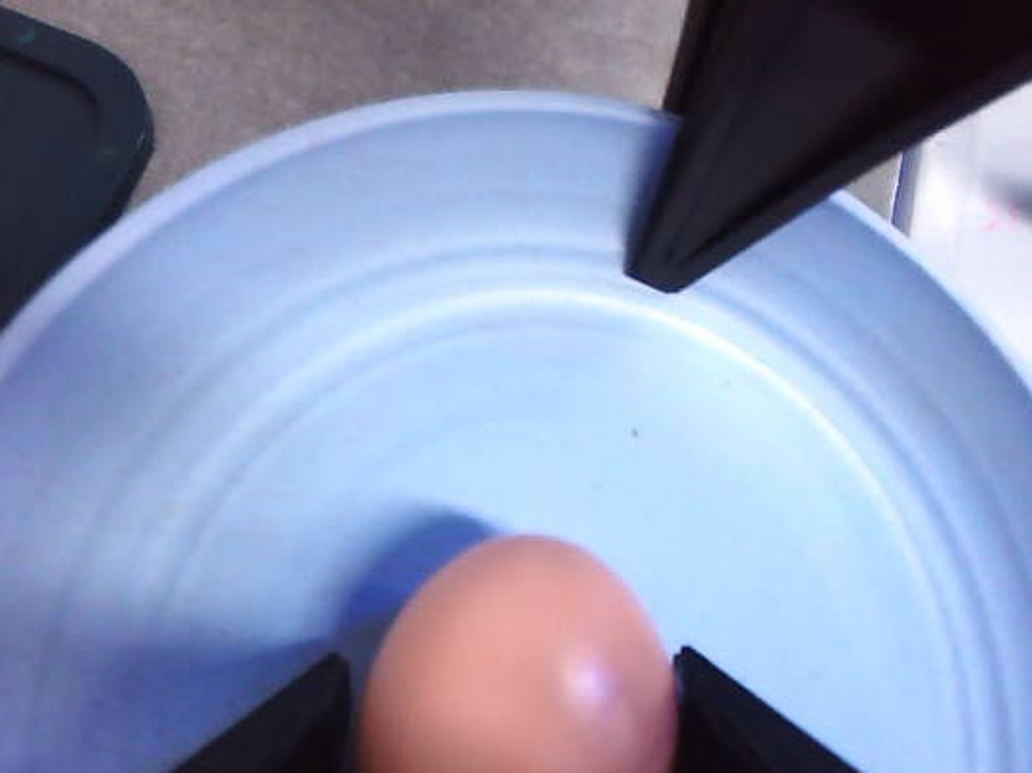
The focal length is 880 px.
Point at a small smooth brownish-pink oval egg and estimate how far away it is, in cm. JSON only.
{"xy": [516, 727], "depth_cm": 9.5}
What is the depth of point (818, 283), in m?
0.160
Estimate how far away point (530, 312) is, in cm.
15.9
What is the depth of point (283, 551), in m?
0.139
